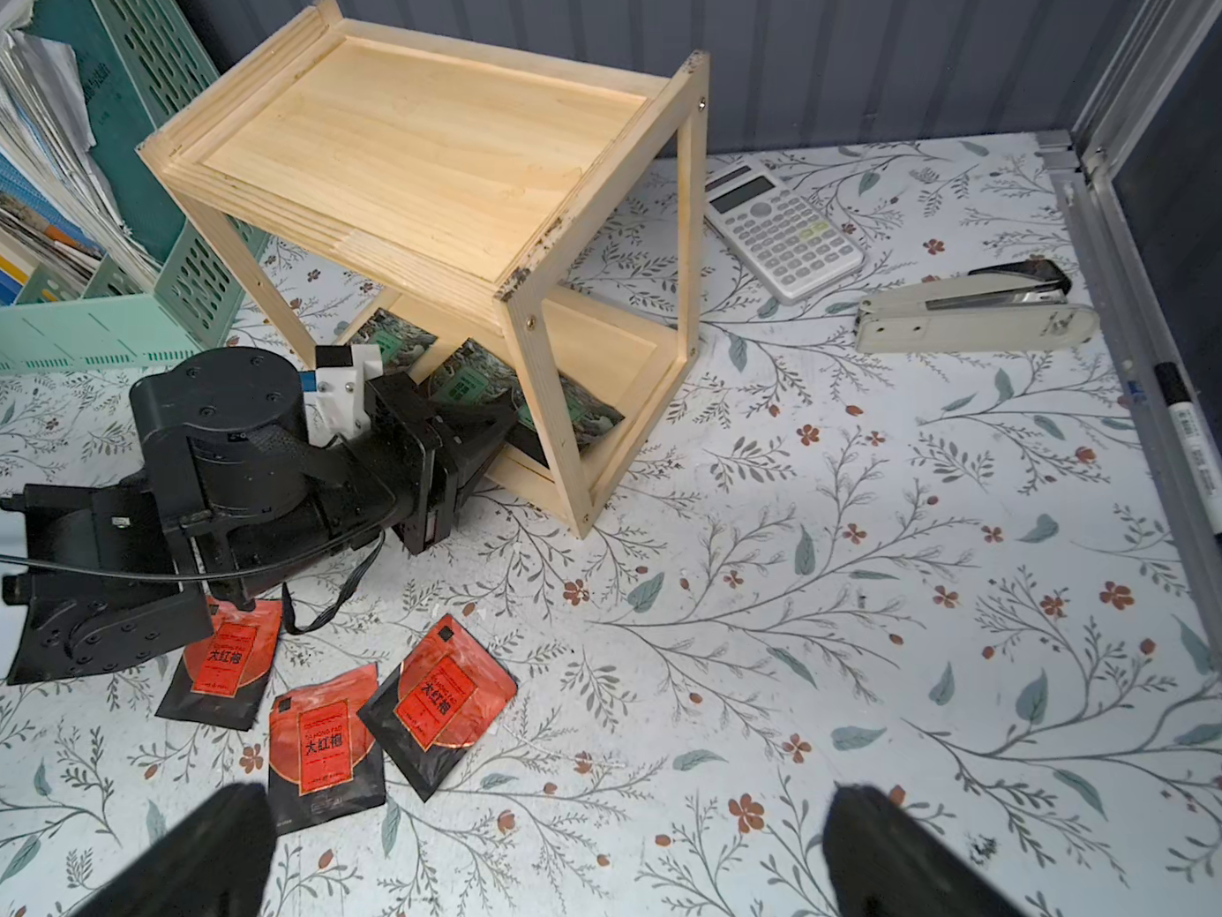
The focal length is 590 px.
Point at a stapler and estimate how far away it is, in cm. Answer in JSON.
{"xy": [994, 309], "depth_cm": 44.3}
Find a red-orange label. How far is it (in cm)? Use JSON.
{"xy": [447, 688], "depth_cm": 40.6}
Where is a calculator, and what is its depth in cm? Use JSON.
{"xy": [788, 243], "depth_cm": 52.7}
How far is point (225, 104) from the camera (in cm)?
39.6
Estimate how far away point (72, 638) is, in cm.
28.2
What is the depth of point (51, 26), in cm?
45.4
